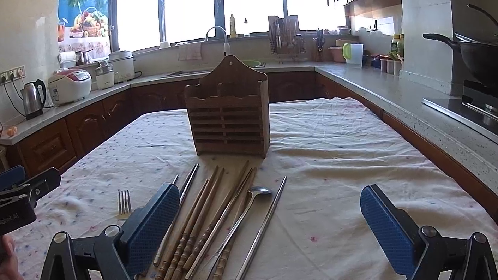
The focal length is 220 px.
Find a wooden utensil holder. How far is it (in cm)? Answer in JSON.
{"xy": [227, 105], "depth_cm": 37.2}
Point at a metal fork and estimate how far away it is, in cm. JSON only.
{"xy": [125, 210], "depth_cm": 24.6}
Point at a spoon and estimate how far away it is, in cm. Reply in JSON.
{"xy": [204, 274], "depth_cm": 16.7}
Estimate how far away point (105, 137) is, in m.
1.143
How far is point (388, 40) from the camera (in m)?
1.291
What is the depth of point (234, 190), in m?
0.303
